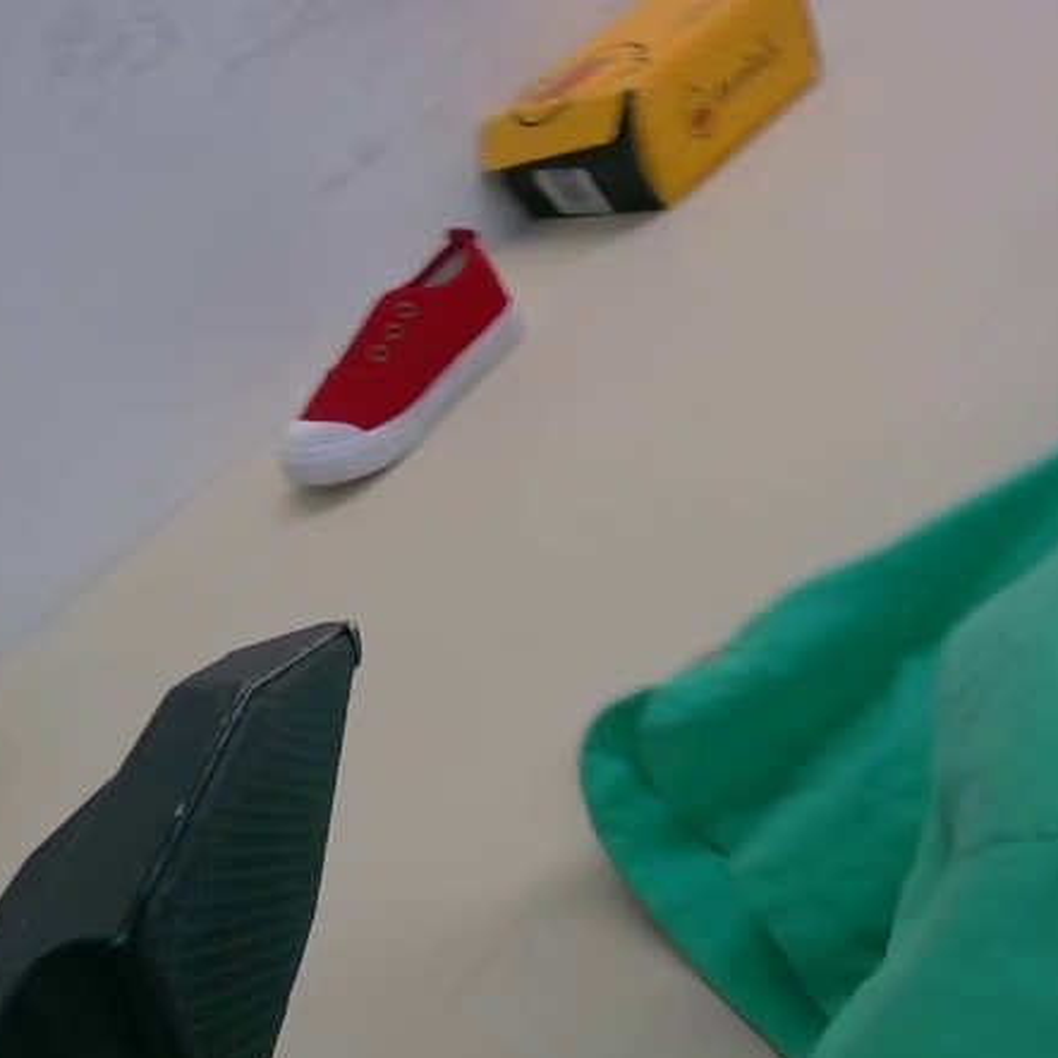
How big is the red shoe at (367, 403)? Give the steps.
True size: about 16.3 cm
Opposite edges: (292, 481), (497, 270)
Size in pixels = sqrt((497 - 292)^2 + (481 - 270)^2) = 294 px
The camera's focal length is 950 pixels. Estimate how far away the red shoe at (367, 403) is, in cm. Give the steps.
Distance = focal length * true size / size in pixels = 950 * 16.3 / 294 = 52.7 cm
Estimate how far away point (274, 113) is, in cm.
53.6
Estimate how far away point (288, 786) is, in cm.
7.9
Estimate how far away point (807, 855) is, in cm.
18.9
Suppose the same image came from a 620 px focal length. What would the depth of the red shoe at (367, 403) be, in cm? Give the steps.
Distance = focal length * true size / size in pixels = 620 * 16.3 / 294 = 34.4 cm
